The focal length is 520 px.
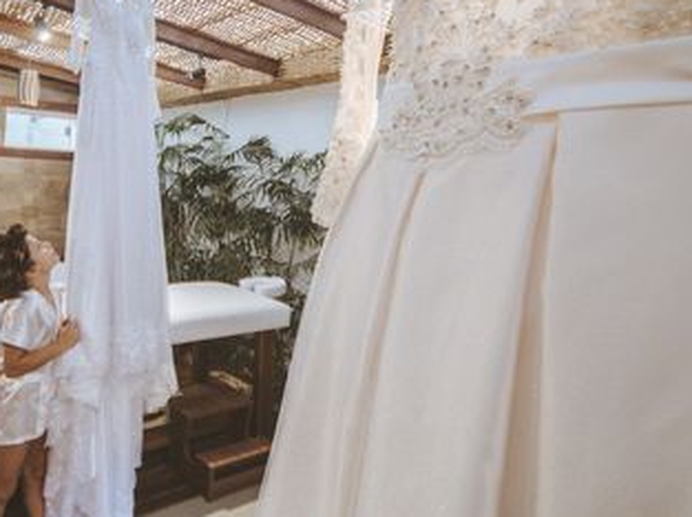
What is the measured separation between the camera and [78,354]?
6.67 feet

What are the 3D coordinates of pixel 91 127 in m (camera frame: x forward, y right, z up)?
(1.96, -1.08, 0.55)

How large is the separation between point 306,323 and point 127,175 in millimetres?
1408

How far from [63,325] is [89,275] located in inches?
9.1

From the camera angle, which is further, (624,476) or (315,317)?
(315,317)

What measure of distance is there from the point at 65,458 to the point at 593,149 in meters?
2.40

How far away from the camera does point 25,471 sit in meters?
2.15

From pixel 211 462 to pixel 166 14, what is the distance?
121 inches

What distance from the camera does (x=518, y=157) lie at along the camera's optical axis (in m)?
0.83

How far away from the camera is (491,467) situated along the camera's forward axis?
2.50 ft

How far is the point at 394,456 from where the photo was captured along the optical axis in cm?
84

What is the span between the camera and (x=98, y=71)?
1.92 meters

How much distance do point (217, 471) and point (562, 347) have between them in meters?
2.57

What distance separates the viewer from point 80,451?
226 centimetres

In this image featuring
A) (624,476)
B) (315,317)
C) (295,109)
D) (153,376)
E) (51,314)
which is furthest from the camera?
(295,109)

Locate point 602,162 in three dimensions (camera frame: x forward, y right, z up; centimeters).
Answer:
(75, 32, 14)

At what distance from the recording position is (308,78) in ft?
14.2

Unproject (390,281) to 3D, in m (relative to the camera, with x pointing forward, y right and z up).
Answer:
(0.94, 0.06, -0.03)

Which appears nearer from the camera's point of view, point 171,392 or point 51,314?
point 51,314

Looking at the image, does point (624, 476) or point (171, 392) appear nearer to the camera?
point (624, 476)

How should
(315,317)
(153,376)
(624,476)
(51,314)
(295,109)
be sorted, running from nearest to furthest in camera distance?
(624,476) → (315,317) → (51,314) → (153,376) → (295,109)

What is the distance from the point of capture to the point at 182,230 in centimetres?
505

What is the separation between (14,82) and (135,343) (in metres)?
5.06
